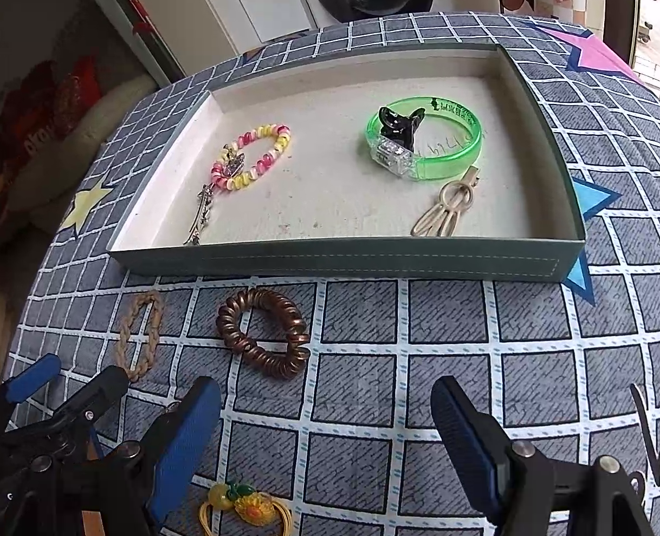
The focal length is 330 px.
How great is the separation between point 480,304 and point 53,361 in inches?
11.76

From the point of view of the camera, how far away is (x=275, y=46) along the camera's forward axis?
1.310 feet

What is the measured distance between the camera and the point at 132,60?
3.384 ft

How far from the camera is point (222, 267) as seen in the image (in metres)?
0.188

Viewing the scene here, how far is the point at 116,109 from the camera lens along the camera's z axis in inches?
36.38

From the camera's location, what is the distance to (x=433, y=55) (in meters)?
0.233

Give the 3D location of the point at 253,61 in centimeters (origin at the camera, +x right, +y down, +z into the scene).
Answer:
(-10.4, -29.1, 39.5)

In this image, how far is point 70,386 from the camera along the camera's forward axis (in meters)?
0.195

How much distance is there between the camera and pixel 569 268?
125mm

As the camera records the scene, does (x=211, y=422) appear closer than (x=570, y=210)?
Yes

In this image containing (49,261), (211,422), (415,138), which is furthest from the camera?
(49,261)

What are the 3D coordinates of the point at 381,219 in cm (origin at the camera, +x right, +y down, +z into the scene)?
(2.8, -2.7, 18.3)

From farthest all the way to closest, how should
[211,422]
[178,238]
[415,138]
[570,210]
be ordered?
[178,238] → [415,138] → [570,210] → [211,422]

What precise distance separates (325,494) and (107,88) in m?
1.777

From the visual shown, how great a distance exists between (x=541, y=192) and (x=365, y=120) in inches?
5.40

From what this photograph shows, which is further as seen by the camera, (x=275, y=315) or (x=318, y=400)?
(x=275, y=315)

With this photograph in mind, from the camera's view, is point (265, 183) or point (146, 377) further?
point (265, 183)

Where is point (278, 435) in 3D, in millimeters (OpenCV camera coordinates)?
(-24, 77, 140)

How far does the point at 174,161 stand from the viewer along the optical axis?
0.266m

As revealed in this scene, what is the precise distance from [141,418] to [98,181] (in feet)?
1.183

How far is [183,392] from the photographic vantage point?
0.549 feet

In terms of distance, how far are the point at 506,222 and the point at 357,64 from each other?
197 mm

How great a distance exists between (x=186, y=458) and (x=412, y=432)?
92mm
